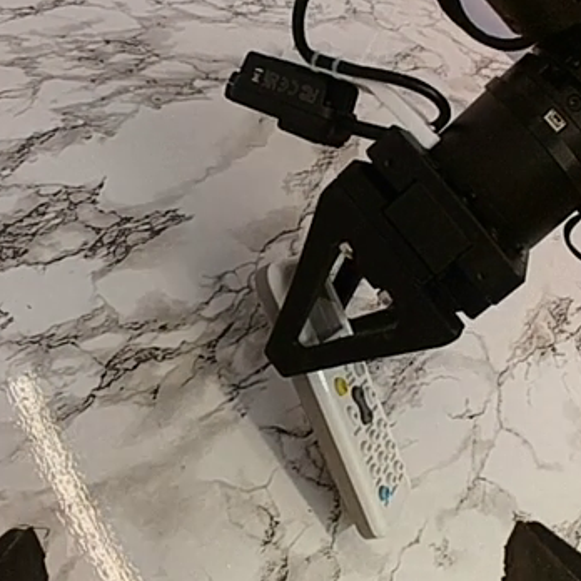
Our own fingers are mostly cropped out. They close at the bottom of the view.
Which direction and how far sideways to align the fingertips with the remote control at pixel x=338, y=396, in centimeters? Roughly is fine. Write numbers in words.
three centimetres to the right

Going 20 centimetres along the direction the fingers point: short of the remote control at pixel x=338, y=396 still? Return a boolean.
false

